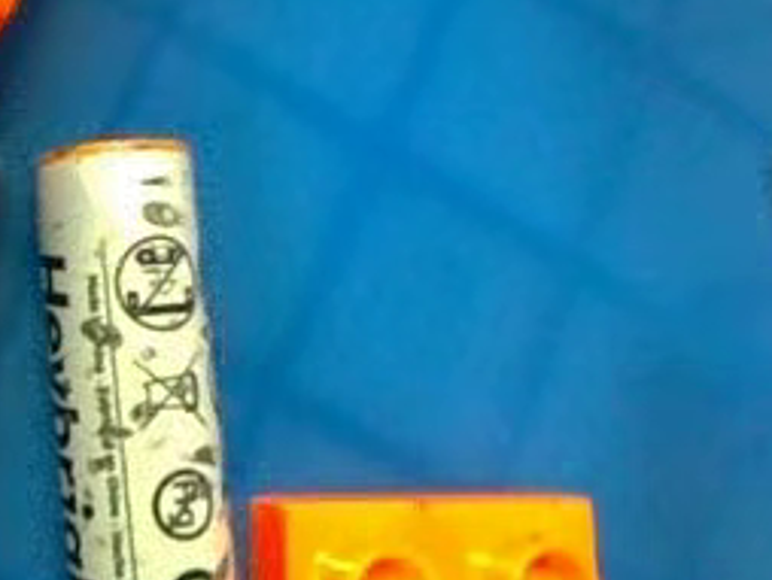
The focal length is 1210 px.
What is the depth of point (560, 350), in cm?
12.2
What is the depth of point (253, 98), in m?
0.116
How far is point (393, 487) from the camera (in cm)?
11.2
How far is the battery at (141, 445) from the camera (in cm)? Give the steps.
Actual size: about 1.3 cm
Edge pixels: (55, 453), (219, 438)
Apparent size = sqrt((219 - 55)^2 + (453 - 438)^2) = 165 px
Distance = focal length * actual size / apparent size = 1210 * 1.3 / 165 = 9.5 cm
